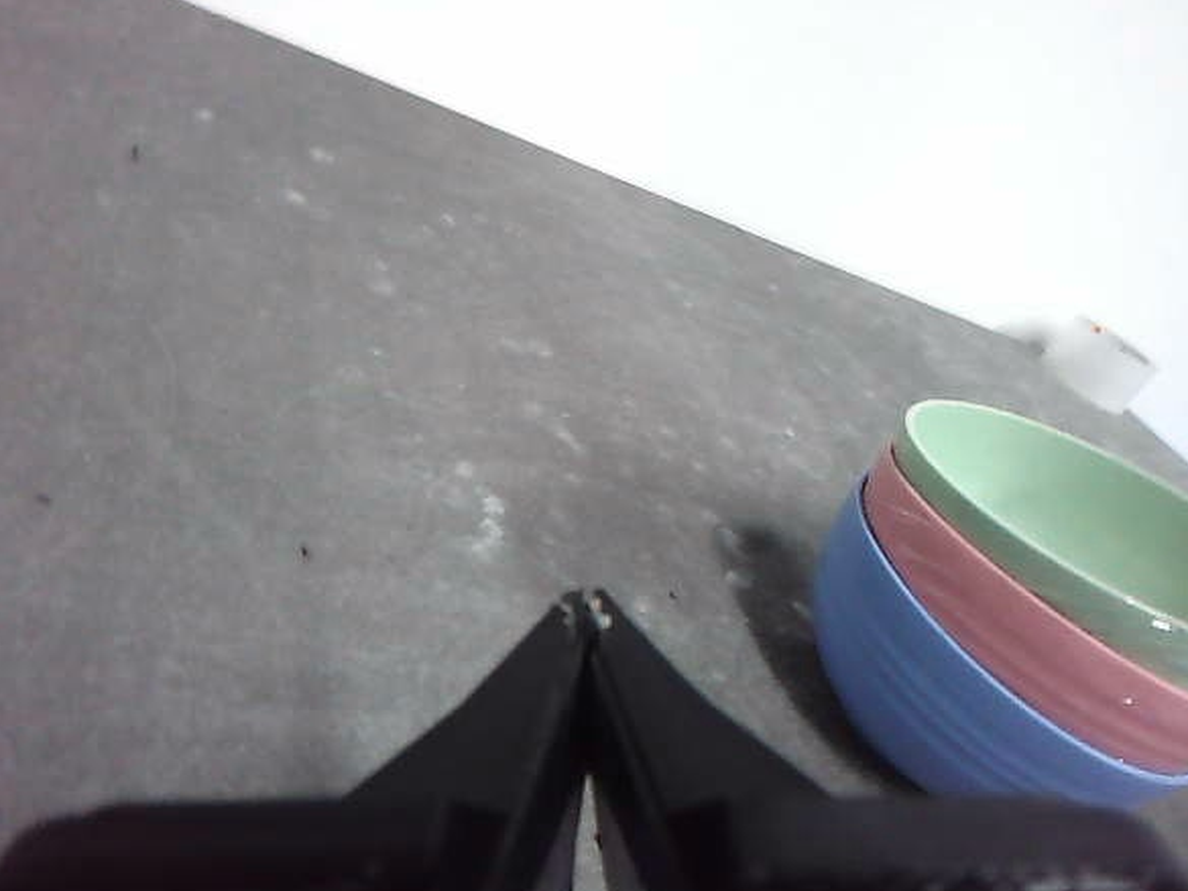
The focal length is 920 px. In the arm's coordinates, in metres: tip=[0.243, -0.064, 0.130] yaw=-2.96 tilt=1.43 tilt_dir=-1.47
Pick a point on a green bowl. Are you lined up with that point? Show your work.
Green bowl: pixel (1056, 527)
Where the gripper would land if lowered vertically: below the image
Error right in the image ~ 0.244 m
Error up in the image ~ 0.223 m
Image right, in the arm's axes = (cos(yaw), sin(yaw)) = (cos(-2.96), sin(-2.96)) = (-0.984, -0.181)
Image up, in the arm's axes = (-sin(yaw), cos(yaw)) = (0.181, -0.984)
Move = error right * image right + error up * image up = 0.244 * (-0.984, -0.181) + 0.223 * (0.181, -0.984) = (-0.200, -0.264) m
Target = tip + move = (0.243, -0.064) + (-0.200, -0.264) = (0.043, -0.328) m
Distance to move = sqrt((-0.200)**2 + (-0.264)**2) = 0.331 m
Lined up (within 0.02 m)? 0.331 >= 0.02, so no
